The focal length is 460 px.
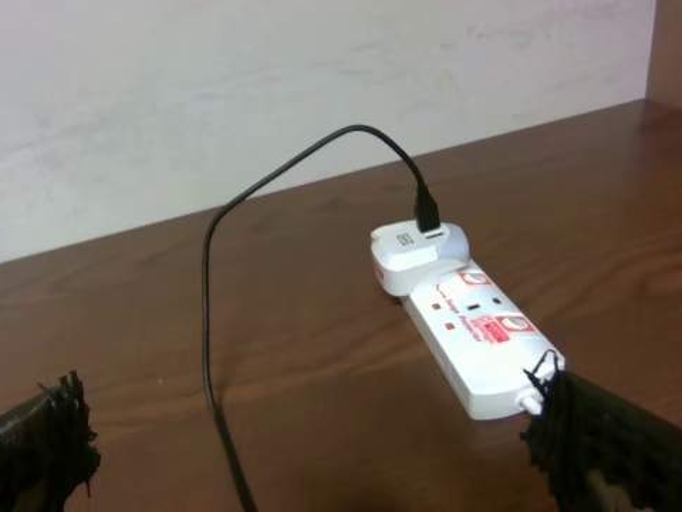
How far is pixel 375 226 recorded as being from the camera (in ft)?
1.632

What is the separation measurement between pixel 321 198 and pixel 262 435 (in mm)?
342

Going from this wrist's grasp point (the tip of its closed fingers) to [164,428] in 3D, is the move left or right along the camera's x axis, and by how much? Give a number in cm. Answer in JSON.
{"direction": "left", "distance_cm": 11.4}

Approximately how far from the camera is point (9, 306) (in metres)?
0.484

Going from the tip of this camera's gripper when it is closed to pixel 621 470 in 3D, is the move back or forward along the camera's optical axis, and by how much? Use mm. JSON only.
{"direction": "back", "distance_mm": 17}

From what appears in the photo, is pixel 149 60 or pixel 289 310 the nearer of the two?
pixel 289 310

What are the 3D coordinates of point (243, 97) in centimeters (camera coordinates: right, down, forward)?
(-12.0, -19.4, 55.5)

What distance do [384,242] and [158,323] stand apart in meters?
0.222

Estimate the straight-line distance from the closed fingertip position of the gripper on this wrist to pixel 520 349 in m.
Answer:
0.231

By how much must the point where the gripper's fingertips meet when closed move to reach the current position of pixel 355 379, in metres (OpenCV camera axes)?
(0.019, 0.051, 0.230)

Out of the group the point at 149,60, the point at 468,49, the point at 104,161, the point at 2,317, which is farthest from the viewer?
the point at 468,49

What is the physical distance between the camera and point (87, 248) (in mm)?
577

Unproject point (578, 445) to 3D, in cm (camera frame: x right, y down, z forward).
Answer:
(4.3, 3.4, 8.7)

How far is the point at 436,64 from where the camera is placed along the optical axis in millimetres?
591

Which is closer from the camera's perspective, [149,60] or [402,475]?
[402,475]

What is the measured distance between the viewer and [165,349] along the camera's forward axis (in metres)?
0.382

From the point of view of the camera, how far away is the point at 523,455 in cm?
26.0

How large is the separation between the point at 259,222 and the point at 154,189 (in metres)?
0.157

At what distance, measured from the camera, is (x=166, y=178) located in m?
0.581

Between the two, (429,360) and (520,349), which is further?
(429,360)

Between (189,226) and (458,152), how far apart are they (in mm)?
367

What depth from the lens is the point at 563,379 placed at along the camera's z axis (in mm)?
92

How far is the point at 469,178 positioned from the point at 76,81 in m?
0.471

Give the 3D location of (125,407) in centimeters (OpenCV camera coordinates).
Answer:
(-16.2, 11.4, 33.2)

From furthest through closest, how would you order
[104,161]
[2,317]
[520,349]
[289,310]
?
[104,161] → [2,317] → [289,310] → [520,349]

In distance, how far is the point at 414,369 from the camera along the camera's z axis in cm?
32.4

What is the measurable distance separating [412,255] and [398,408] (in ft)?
0.357
